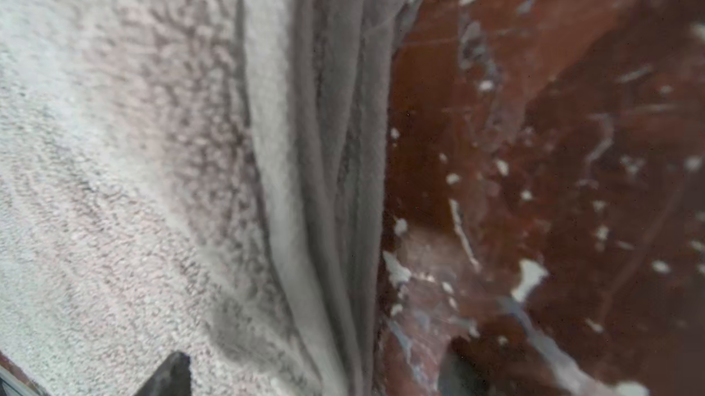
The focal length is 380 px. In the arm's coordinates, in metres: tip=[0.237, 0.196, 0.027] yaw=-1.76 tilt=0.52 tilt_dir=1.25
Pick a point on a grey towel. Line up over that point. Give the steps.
Grey towel: at (48, 76)
Spot straight below the gripper: (307, 369)
Offset right in the image ~ -0.059 m
Offset up in the image ~ 0.065 m
Image right, in the arm's axes = (cos(yaw), sin(yaw)) = (cos(-1.76), sin(-1.76)) = (-0.188, -0.982)
Image up, in the arm's axes = (-sin(yaw), cos(yaw)) = (0.982, -0.188)
Move = offset right * image right + offset up * image up = -0.059 * (-0.188, -0.982) + 0.065 * (0.982, -0.188) = (0.075, 0.046) m
Goal = tip + move = (0.237, 0.196) + (0.075, 0.046) = (0.312, 0.242) m
Distance to move = sqrt(0.075**2 + 0.046**2) = 0.088 m
Lined up already (within 0.02 m)? 0.088 >= 0.02, so no
